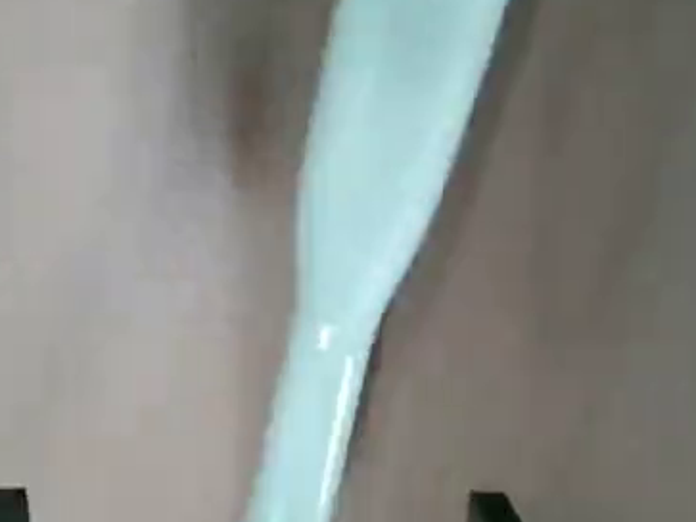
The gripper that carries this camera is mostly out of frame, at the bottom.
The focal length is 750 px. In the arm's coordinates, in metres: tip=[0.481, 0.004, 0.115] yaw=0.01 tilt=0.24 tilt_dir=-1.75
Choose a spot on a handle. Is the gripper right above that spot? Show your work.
Handle: at (330, 367)
Spot straight below the gripper: (278, 354)
Offset right in the image: about 0.016 m
Offset up in the image: about 0.000 m
Image right, in the arm's axes = (cos(yaw), sin(yaw)) = (cos(0.01), sin(0.01)) = (1.000, 0.010)
Image up, in the arm's axes = (-sin(yaw), cos(yaw)) = (-0.010, 1.000)
Move = offset right * image right + offset up * image up = 0.016 * (1.000, 0.010) + 0.000 * (-0.010, 1.000) = (0.016, 0.000) m
Goal = tip + move = (0.481, 0.004) + (0.016, 0.000) = (0.497, 0.004) m
Length of the move = sqrt(0.016^2 + 0.000^2) = 0.016 m
Lined up (within 0.02 m)? 0.016 < 0.02, so yes
